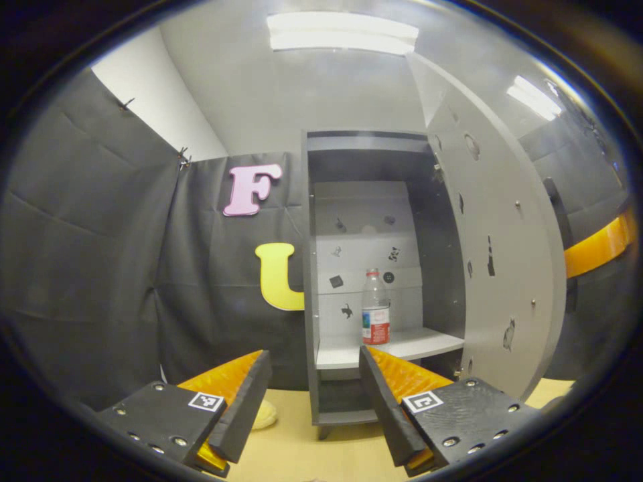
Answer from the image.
The camera is separated from the smooth grey shelf at pixel (397,344) by 112 mm.
Of the spot at pixel (461,332) and the spot at pixel (165,279), nearest the camera position is the spot at pixel (461,332).
Along the camera's viewing axis, the spot at pixel (352,389) is 121 mm out.
Of the spot at pixel (252,119) and the spot at pixel (352,199), the more remote from the camera is the spot at pixel (252,119).
